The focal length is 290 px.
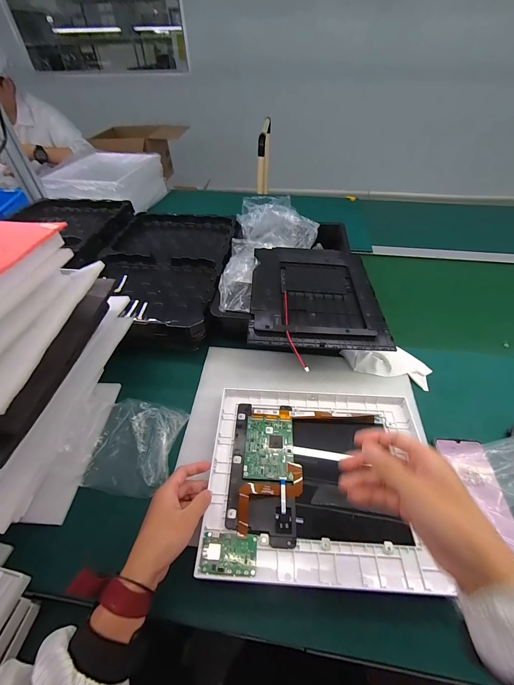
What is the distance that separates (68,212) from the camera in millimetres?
877

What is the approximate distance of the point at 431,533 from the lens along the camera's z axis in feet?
0.71

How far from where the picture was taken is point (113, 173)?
1.05 m

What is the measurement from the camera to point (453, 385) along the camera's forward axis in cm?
57.8

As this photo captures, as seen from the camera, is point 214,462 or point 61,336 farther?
point 214,462

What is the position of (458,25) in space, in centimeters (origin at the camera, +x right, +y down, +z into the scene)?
(110.5, -173.6, 160.8)

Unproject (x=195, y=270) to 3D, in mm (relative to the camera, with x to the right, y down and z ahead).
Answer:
(-144, -168, 690)

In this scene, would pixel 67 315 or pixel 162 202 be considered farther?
pixel 162 202

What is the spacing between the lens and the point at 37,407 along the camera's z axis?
33.6 cm

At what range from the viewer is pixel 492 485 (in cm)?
39.0

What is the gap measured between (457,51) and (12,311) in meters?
2.54

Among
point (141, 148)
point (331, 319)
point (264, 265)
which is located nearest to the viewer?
point (331, 319)

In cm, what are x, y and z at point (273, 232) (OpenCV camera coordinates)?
(4.1, -27.6, 73.9)

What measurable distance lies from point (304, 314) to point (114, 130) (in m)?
2.39

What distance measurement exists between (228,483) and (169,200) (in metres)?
1.14

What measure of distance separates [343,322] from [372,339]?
0.06m

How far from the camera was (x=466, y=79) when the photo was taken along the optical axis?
1711 millimetres

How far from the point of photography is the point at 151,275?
27.12 inches

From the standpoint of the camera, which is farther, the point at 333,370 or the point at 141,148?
the point at 141,148

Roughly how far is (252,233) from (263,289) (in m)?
0.29

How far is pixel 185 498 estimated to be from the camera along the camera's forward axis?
388 mm

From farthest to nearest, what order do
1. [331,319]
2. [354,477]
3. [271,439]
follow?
[331,319] > [271,439] > [354,477]

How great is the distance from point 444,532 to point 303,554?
0.20 meters
